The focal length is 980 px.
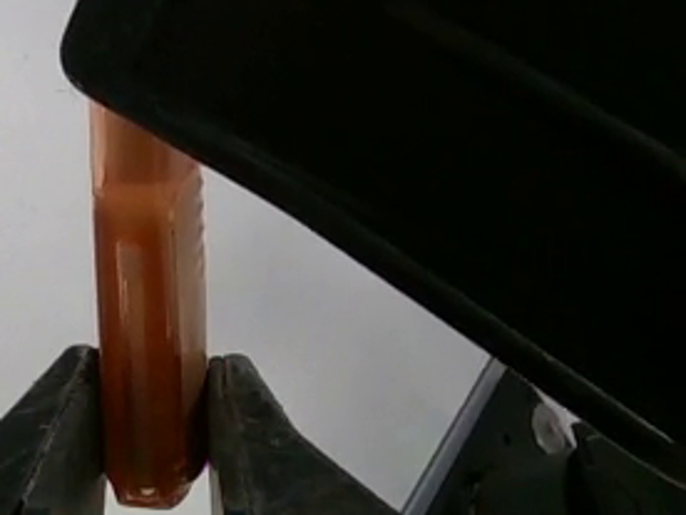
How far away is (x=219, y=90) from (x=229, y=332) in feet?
1.04

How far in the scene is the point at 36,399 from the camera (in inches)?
4.39

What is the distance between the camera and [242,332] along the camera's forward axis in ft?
1.37

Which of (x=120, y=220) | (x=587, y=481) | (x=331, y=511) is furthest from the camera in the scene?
(x=587, y=481)

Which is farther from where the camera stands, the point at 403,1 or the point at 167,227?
the point at 167,227

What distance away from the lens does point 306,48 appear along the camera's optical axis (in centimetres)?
9.8

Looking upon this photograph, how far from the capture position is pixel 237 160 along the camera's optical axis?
0.10 m

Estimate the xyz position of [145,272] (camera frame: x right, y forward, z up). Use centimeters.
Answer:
(-2.4, 11.6, -0.2)

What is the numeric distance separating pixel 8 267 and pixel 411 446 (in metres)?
0.22

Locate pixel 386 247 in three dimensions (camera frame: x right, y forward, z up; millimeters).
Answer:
(4, 101, 1)

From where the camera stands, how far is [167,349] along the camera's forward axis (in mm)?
119

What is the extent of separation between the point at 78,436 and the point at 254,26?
47 millimetres

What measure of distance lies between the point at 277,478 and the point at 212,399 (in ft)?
0.09

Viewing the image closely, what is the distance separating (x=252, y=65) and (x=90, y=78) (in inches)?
0.69

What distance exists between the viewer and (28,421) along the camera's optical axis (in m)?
0.10

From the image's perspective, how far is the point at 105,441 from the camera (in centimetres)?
10.1

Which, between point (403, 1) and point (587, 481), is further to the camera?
point (587, 481)

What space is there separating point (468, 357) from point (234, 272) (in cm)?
16.8

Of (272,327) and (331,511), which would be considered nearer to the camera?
(331,511)

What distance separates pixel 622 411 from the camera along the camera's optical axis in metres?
0.10

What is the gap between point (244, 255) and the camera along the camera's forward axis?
434 millimetres

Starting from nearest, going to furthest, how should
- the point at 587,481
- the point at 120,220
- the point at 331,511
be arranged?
the point at 331,511, the point at 120,220, the point at 587,481

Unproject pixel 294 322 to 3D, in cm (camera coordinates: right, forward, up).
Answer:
(-2.3, 44.4, -2.9)
